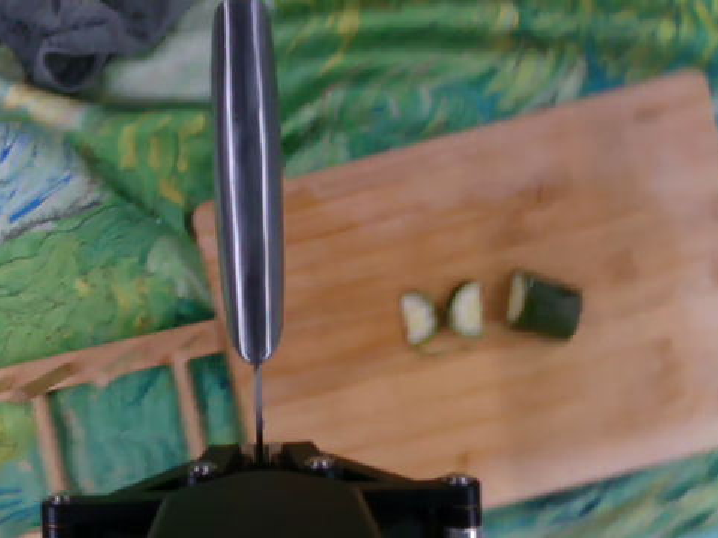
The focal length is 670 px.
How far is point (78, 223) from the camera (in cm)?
44.9
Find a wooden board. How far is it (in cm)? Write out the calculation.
Pixel: (572, 193)
Endpoints: (454, 136), (548, 490)
Apparent size = √((548 - 454)² + (490 - 136)²) = 366 px
Physical size ≈ 23.5 cm
Depth = focal length · physical size / apparent size = 670 · 23.5 / 366 = 43.0 cm
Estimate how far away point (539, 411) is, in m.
0.435
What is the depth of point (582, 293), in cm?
43.0
